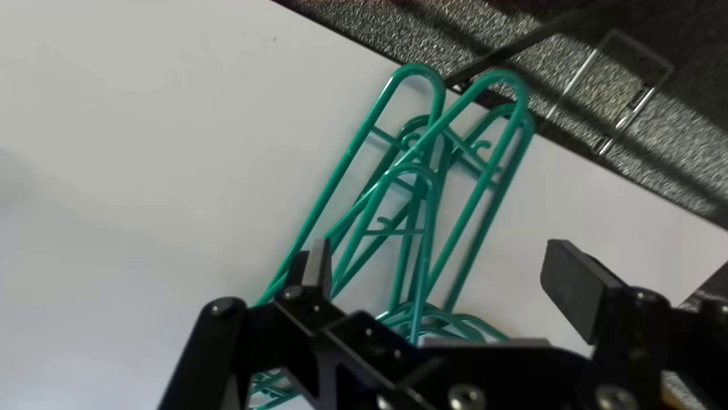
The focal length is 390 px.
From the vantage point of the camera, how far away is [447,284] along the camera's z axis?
1.293 ft

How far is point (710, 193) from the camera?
1155 millimetres

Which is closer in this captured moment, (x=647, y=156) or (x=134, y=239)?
(x=134, y=239)

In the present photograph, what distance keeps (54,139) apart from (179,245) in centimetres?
13.7

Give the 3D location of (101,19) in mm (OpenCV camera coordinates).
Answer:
(-194, -140, 295)

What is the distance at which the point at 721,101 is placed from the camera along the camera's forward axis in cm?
103.7

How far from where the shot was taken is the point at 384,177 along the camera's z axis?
325mm

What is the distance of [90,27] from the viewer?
29.8cm

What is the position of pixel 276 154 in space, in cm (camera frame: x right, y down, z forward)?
(-7.1, -4.3, 33.6)

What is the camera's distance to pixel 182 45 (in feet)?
0.987

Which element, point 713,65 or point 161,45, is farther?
point 713,65

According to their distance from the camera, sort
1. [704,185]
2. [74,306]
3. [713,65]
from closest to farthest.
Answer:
1. [74,306]
2. [713,65]
3. [704,185]

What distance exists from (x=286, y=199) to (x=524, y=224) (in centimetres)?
22.2

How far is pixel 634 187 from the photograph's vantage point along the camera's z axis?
34.7cm

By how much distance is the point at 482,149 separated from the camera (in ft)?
1.069

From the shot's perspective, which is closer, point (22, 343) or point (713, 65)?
point (22, 343)

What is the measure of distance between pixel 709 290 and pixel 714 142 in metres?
0.542

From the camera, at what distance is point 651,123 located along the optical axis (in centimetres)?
106.7

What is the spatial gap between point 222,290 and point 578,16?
983mm

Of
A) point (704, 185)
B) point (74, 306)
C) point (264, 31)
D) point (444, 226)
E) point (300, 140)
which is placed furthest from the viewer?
point (704, 185)

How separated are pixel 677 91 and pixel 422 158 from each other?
3.582 ft

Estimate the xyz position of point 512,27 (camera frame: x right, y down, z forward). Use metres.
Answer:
(0.385, -0.442, 0.970)

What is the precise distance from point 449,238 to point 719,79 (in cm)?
114.6
